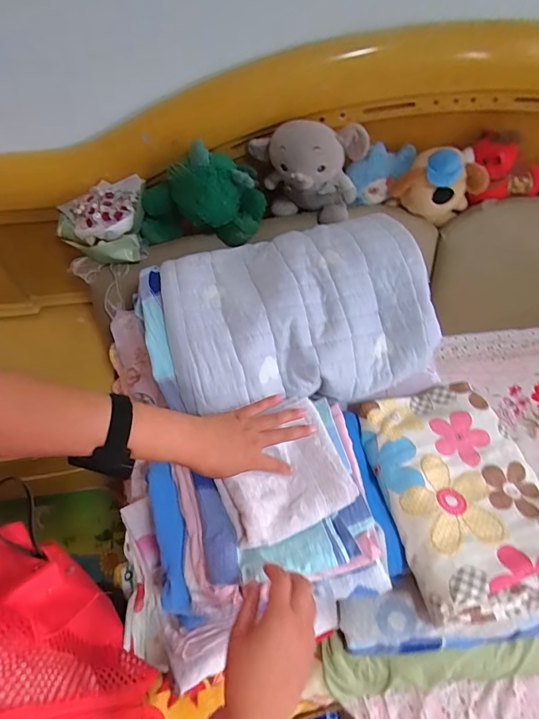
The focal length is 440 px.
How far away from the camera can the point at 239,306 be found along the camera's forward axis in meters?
0.67

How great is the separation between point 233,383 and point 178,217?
442mm

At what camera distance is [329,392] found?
694 mm

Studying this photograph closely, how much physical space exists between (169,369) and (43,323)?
73.9 cm

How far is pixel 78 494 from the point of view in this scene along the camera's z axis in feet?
4.37

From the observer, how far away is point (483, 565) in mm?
561

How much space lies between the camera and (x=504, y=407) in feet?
3.56

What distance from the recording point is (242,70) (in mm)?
741

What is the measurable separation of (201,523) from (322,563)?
0.16m

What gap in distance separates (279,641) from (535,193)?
105.3cm

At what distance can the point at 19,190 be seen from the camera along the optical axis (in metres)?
0.86

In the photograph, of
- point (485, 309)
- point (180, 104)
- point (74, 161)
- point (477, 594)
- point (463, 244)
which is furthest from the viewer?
point (485, 309)

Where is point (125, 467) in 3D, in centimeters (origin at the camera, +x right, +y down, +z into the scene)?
(-15.4, 11.6, 47.5)

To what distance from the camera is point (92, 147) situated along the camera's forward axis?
2.634 feet

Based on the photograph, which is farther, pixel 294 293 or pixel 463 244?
pixel 463 244

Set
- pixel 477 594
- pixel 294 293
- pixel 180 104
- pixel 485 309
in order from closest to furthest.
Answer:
pixel 477 594 → pixel 294 293 → pixel 180 104 → pixel 485 309

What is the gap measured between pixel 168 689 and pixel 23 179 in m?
0.91

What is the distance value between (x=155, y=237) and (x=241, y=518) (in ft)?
2.07

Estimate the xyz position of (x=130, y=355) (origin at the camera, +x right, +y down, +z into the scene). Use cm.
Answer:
(-26.5, -0.8, 84.2)

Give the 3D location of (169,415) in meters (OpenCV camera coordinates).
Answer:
(-0.109, 0.061, 0.480)

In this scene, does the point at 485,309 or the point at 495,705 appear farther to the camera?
the point at 485,309

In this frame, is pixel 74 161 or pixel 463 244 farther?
pixel 463 244

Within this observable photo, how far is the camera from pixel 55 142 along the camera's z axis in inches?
30.92
